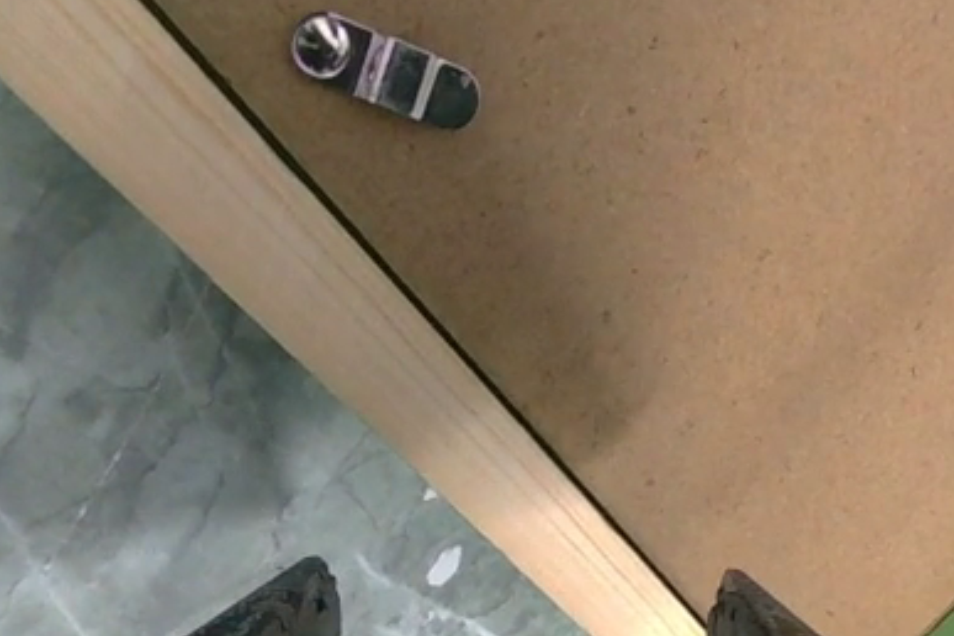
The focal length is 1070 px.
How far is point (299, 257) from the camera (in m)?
0.126
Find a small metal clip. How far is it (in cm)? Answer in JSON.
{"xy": [363, 60], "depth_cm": 12.1}
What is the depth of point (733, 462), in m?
0.184
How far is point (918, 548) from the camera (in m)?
0.226
